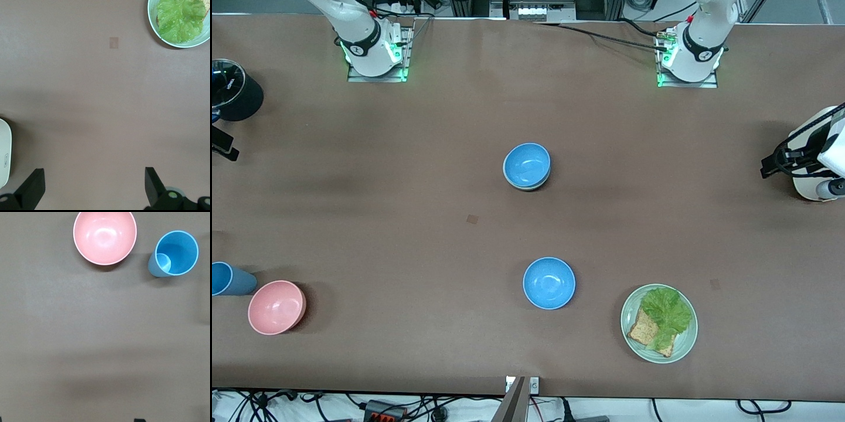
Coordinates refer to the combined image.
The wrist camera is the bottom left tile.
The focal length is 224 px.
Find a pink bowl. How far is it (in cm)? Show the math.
Position in the image: (105, 232)
Opposite edges: (73, 234), (136, 234)
Size in the image = 136 - 73 = 63 px
Real size: about 13.5 cm
Distance from the camera = focal length * real size / size in the image = 224 * 13.5 / 63 = 48.0 cm
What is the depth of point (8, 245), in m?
0.532
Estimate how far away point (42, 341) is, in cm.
55.8
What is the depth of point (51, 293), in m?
0.543
